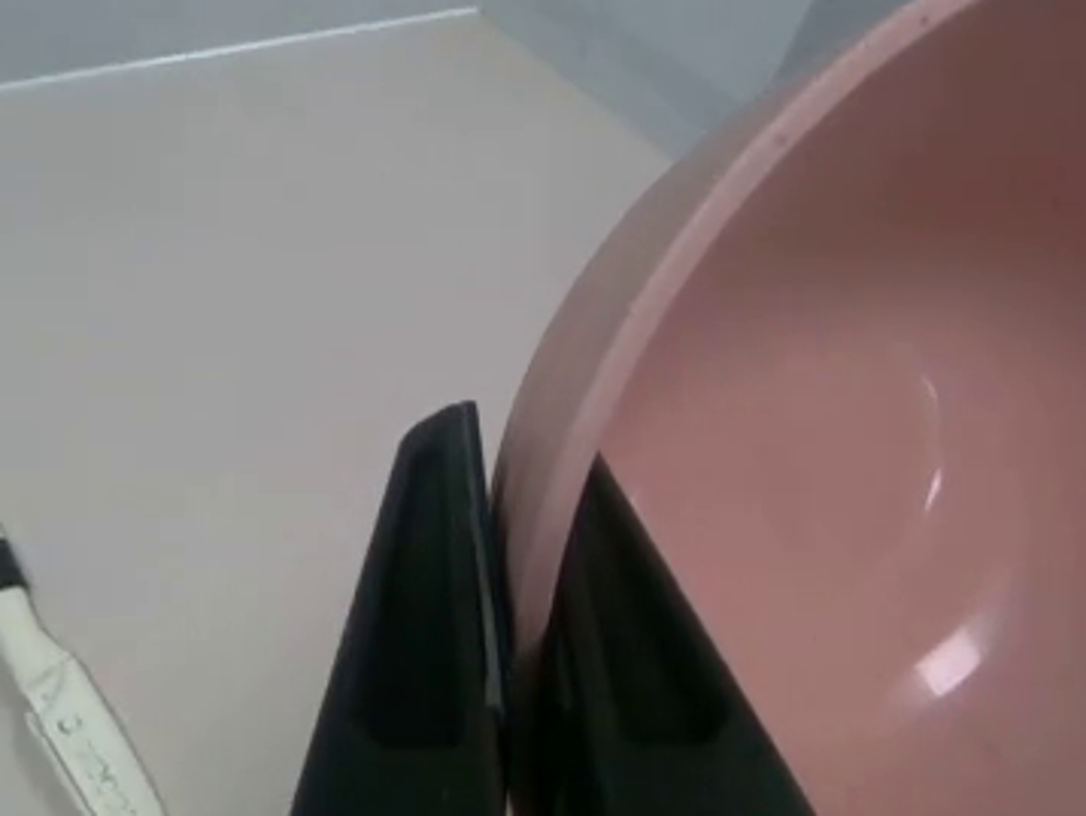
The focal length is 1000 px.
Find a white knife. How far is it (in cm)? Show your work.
Pixel: (65, 708)
Edges: (34, 735), (101, 695)
Apparent span = sqrt((101 - 34)**2 + (735 - 695)**2) = 78 px
Physical span ~ 2.7 cm
Depth = focal length * physical span / apparent span = 1000 * 2.7 / 78 = 34.6 cm
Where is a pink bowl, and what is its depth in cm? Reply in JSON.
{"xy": [975, 514], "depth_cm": 16.1}
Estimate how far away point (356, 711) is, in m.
0.077
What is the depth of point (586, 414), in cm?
8.9
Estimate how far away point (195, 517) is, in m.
0.454
